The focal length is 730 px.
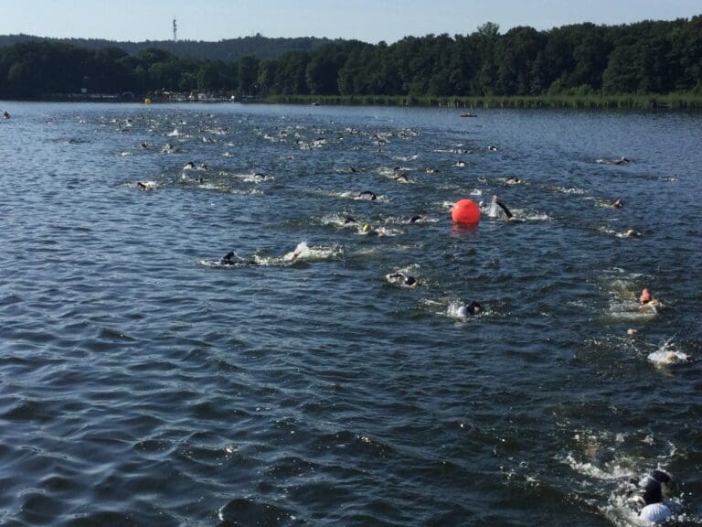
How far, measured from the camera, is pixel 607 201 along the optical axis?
102 ft

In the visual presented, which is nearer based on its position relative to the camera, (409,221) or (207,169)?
(409,221)

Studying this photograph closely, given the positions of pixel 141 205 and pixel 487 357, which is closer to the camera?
pixel 487 357

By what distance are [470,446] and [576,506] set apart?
1838mm

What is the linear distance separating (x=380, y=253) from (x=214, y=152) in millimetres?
31216

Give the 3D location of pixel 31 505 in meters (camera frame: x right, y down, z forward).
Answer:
(-3.97, 3.00, 9.02)

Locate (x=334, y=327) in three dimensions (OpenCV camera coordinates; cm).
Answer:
(-36, 135, 1545)

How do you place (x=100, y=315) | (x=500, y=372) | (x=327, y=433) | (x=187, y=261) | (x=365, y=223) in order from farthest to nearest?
(x=365, y=223)
(x=187, y=261)
(x=100, y=315)
(x=500, y=372)
(x=327, y=433)

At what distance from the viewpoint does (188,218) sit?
89.6 ft

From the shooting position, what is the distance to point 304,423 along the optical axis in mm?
11242

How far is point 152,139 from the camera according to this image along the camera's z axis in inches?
2371

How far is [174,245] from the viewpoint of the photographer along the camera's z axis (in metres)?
22.6

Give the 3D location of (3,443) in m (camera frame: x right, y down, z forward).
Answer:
(-5.01, 2.59, 10.48)

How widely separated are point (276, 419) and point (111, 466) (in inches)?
100

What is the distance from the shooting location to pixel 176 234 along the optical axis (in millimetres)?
24172

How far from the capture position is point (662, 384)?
1298cm

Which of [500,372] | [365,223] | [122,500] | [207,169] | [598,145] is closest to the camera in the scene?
[122,500]

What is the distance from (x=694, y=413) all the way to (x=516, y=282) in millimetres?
7646

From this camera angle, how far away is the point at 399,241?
23.5 m

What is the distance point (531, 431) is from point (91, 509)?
21.0ft

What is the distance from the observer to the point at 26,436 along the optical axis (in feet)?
35.0

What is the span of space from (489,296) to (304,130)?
2289 inches

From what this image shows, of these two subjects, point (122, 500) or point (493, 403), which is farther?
point (493, 403)
